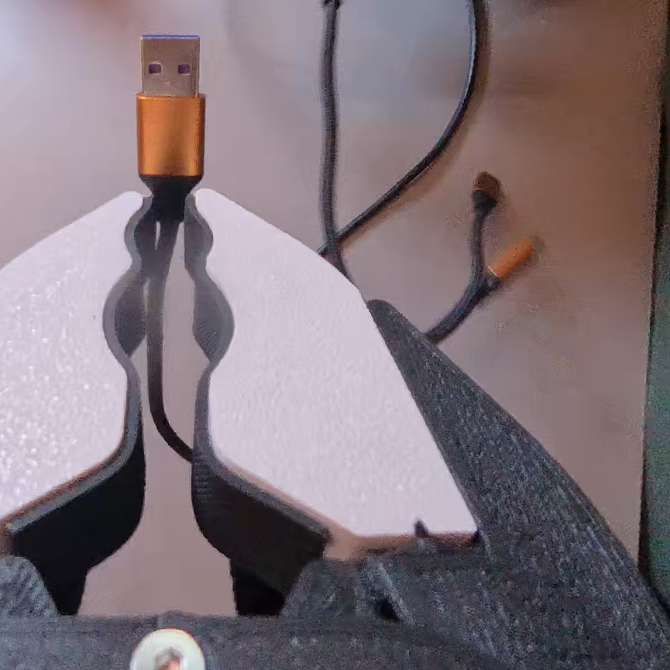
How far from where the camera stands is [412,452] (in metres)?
0.08

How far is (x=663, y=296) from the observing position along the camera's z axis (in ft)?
1.13

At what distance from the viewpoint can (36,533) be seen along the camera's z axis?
63 millimetres

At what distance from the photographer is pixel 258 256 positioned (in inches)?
4.13

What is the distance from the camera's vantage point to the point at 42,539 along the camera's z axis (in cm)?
6.4

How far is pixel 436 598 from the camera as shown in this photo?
2.65 inches

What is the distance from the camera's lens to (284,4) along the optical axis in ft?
1.02

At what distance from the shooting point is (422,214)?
1.069ft

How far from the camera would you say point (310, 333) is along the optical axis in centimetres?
9.3
